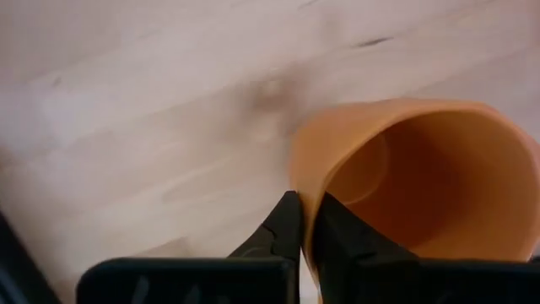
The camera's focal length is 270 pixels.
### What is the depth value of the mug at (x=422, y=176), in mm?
That's 145 millimeters.

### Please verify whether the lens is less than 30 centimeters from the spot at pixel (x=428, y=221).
Yes.

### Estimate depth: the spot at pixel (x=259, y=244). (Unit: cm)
Close to 6.2 centimeters.

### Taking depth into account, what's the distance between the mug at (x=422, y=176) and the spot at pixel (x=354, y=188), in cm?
roughly 3.8 centimeters

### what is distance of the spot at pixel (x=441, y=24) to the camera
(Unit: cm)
Maybe 19.4 centimeters.

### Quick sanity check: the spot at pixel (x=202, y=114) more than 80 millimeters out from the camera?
Yes.

